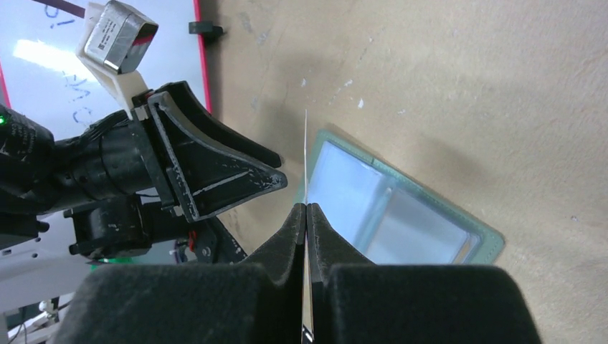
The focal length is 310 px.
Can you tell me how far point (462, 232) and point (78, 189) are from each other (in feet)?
0.934

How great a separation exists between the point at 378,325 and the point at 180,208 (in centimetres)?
24.7

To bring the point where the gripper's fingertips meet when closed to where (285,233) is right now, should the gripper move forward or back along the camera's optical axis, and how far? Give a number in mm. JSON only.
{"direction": "back", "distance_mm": 47}

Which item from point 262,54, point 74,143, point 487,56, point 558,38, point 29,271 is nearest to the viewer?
point 558,38

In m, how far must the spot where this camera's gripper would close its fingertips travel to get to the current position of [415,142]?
0.109

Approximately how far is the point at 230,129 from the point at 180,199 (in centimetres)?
8.7

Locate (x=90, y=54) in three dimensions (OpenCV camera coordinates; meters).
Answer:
(-0.153, -0.085, 0.214)

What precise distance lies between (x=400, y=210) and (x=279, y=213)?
148 millimetres

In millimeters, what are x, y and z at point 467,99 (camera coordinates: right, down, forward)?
(97, -48, 190)

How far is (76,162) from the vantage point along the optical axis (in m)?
0.236

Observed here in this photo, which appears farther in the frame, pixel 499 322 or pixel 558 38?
pixel 558 38

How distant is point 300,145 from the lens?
304mm

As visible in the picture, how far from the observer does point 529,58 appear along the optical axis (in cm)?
16.5

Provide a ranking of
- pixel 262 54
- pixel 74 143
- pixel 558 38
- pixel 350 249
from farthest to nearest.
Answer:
pixel 262 54, pixel 74 143, pixel 558 38, pixel 350 249

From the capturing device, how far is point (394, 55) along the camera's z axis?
0.730ft

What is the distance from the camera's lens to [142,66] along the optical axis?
403 millimetres

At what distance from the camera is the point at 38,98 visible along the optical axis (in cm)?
42.3

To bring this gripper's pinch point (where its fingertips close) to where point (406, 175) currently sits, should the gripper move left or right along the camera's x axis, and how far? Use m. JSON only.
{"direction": "right", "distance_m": 0.071}

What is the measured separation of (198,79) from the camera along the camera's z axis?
398 mm

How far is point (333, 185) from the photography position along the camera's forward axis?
0.272 meters

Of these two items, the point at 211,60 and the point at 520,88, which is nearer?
the point at 520,88

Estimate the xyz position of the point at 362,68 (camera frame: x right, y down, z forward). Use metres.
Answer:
(0.041, -0.085, 0.243)

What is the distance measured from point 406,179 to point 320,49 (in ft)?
0.456

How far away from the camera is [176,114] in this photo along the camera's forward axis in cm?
22.3

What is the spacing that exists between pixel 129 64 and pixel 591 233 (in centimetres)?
30.7

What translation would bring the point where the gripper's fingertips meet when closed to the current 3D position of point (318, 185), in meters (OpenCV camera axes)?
(0.010, -0.008, 0.139)

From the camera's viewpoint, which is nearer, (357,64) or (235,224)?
(357,64)
